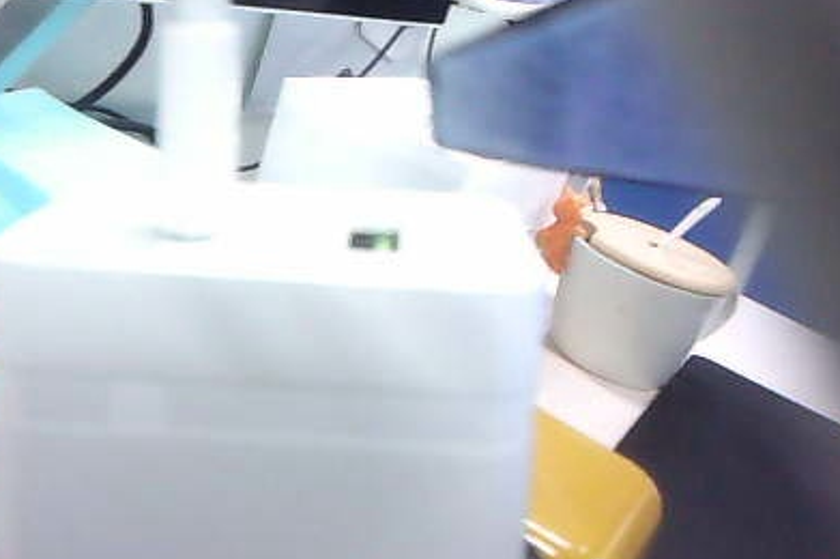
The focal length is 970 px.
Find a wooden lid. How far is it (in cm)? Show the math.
Position in the image: (628, 241)
Endpoints: (594, 227), (734, 287)
Span in pixels = √((734 − 594)² + (287 − 227)²) = 152 px
Real span ≈ 8.9 cm
Distance = focal length × real span / span in pixels = 970 × 8.9 / 152 = 56.8 cm
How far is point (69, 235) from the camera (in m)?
0.07
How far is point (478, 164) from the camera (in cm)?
48.8
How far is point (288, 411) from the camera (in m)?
0.07
